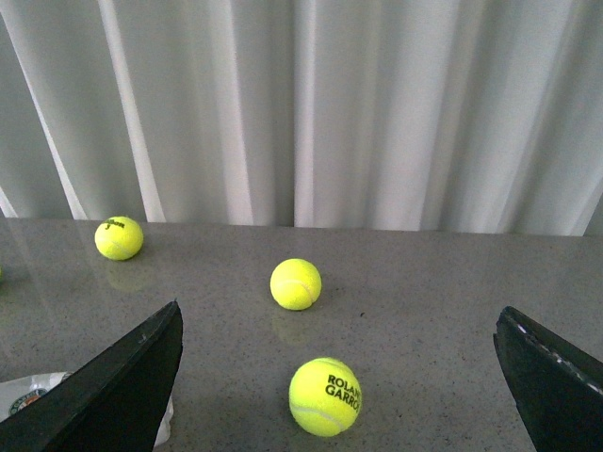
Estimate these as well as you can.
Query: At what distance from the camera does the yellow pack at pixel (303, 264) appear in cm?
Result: I can't spot any yellow pack.
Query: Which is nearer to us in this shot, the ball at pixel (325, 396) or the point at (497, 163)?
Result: the ball at pixel (325, 396)
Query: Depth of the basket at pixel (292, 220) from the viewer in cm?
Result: I can't tell, because I don't see any basket.
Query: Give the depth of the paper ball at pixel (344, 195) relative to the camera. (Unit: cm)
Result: There isn't a paper ball in this view.
